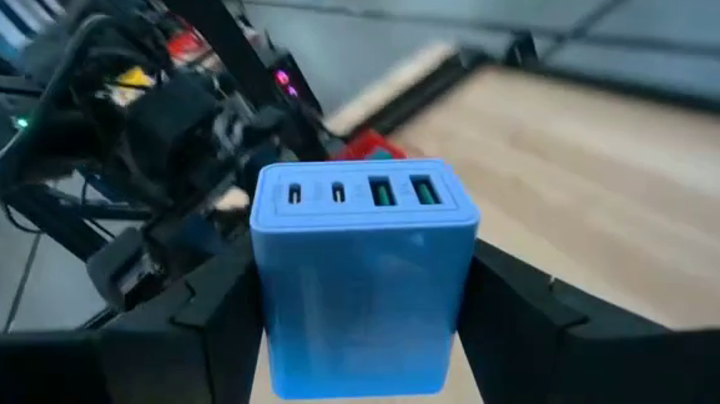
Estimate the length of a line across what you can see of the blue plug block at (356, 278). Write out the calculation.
Actual span ≈ 4.3 cm
Opposite edges: (262, 281), (466, 276)
Span in the image = sqrt((466 - 262)^2 + (281 - 276)^2) = 204 px
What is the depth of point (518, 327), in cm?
7.1
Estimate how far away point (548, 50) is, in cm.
215.5
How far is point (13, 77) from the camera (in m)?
0.26
